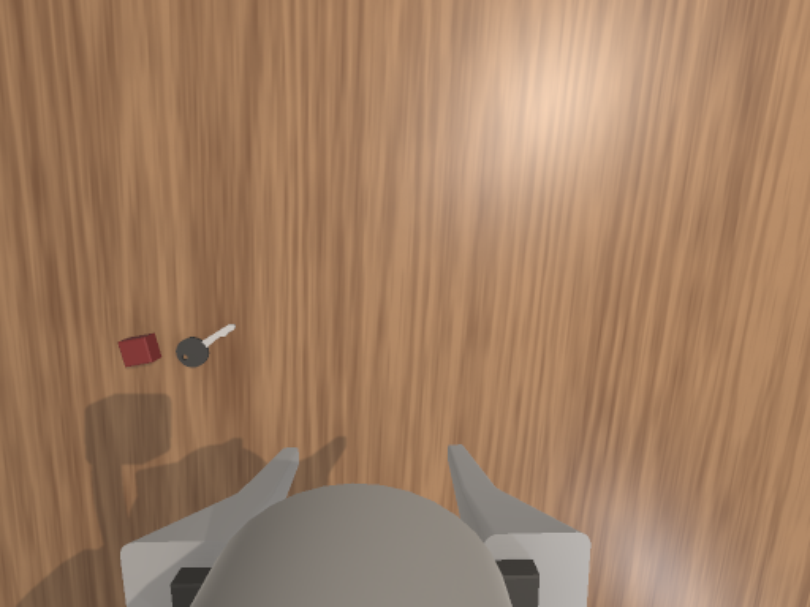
Give me the fingertip distance to the block @ (140, 350). [inches] Return JSON.
Answer:
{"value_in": 7.7}
Please find the distance between the key @ (198, 348) and the gripper's fingertips. [inches] Return JSON.
Answer:
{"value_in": 7.0}
How far in front of the tool tip does point (135, 384) sit along the gripper's pointing direction, ignoring sideways offset? [inches] Return JSON.
Answer:
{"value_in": 4.9}
How far does point (223, 128) sit from the gripper fingertips? [inches] Return JSON.
Answer:
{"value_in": 8.9}
To have my jaws aim straight at point (176, 48), which way in my camera view: up or down? Return JSON.
Answer:
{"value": "up"}
